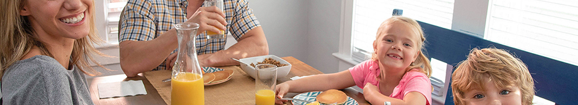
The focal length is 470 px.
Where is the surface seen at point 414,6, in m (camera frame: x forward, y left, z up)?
(2.46, -0.65, 0.24)

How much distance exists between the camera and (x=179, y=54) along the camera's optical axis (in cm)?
119

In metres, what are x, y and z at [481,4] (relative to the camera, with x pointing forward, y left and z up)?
(2.04, -0.82, 0.20)

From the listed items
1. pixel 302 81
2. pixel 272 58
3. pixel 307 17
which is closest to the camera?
pixel 302 81

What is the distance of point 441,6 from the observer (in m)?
2.29

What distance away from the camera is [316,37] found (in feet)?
11.5

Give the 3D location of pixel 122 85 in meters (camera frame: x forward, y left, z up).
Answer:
(1.56, 0.56, -0.11)

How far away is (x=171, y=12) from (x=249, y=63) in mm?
467

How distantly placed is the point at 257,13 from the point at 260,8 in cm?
4

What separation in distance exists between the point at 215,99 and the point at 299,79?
299 millimetres

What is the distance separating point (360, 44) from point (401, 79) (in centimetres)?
137

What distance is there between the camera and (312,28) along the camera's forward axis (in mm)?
3524

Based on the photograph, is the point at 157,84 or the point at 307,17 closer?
the point at 157,84

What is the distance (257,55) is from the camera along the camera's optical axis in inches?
81.2

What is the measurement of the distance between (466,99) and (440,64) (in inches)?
48.1

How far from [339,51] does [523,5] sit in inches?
56.4

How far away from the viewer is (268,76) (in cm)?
130

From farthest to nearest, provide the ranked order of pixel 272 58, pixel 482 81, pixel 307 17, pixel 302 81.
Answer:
pixel 307 17 > pixel 272 58 > pixel 302 81 > pixel 482 81

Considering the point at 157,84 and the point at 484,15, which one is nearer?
the point at 157,84

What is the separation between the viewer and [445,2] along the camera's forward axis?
7.42 ft

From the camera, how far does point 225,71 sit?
5.47 feet

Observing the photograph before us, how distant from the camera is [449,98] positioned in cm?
159

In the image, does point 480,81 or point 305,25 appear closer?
point 480,81
